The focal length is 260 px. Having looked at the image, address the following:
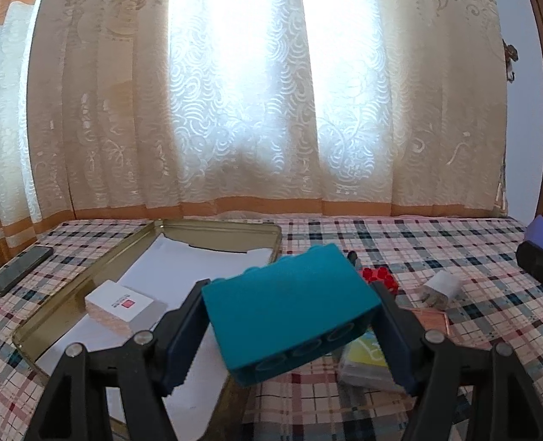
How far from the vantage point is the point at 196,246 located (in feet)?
1.232

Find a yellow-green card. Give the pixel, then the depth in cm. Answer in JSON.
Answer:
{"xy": [366, 359], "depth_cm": 16.1}

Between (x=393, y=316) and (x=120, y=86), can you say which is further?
(x=120, y=86)

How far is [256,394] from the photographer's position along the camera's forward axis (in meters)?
0.161

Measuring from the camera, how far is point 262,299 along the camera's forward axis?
9.6cm

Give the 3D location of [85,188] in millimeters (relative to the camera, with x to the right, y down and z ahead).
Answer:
(-435, -72, 490)

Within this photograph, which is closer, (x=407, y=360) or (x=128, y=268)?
(x=407, y=360)

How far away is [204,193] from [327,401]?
42.5 cm

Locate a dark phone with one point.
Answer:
(20, 269)

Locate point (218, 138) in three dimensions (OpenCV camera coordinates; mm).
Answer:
(-102, -155, 471)

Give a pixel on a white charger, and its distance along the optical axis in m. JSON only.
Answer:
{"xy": [443, 286], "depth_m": 0.236}

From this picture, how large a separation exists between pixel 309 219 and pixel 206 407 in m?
0.390

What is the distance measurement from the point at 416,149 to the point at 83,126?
703 millimetres

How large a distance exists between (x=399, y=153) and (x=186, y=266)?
426 mm

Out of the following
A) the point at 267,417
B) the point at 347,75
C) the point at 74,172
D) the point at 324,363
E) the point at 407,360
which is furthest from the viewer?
the point at 74,172

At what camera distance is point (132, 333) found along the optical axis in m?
0.193

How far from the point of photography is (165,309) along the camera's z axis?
248 millimetres

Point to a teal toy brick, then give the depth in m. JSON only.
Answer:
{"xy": [288, 306], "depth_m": 0.094}

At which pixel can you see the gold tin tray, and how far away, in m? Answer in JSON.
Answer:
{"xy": [220, 227], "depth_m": 0.365}

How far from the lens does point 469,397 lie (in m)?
0.123

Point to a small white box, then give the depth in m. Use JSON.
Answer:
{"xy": [120, 306], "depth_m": 0.208}

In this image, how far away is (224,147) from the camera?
484 millimetres

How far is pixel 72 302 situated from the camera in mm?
204
